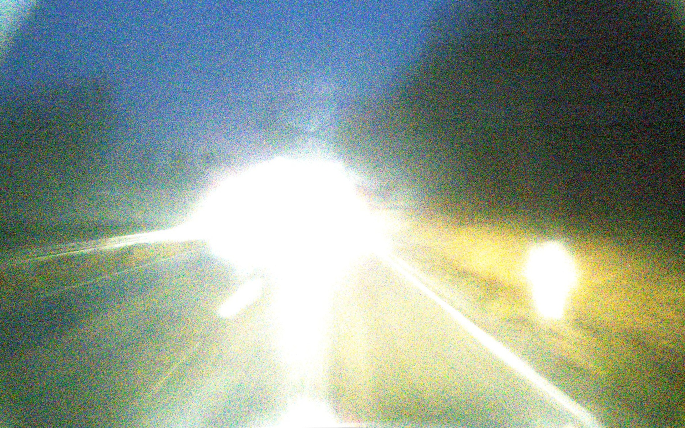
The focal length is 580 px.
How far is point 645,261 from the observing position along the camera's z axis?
8.26 meters

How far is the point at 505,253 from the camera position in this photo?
13.7 m

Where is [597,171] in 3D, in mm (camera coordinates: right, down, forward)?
(6721, -996, 15522)

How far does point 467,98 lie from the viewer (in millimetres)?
28515

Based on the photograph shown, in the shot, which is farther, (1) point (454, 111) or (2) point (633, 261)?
(1) point (454, 111)

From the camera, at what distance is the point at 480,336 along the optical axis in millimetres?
7226

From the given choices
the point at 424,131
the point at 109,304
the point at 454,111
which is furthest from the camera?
the point at 424,131

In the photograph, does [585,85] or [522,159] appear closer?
[585,85]

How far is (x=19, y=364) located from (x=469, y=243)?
1369cm

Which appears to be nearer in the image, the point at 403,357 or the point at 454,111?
the point at 403,357

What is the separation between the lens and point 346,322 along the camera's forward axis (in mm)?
7771

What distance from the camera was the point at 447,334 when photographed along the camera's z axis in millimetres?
7247

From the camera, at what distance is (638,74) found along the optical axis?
18.5 metres

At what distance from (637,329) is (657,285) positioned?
0.89 m

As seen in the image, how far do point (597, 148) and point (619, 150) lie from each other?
1302mm

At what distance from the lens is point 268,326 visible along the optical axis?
297 inches

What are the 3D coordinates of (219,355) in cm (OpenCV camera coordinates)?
(-140, 151, 626)

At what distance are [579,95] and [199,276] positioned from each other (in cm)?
1489

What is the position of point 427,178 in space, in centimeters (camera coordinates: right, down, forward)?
(579, -220, 4196)

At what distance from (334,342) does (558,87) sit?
59.3ft

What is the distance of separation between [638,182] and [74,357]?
12076 mm

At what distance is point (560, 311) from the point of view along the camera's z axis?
750cm

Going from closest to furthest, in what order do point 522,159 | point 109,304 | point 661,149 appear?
point 109,304 < point 661,149 < point 522,159
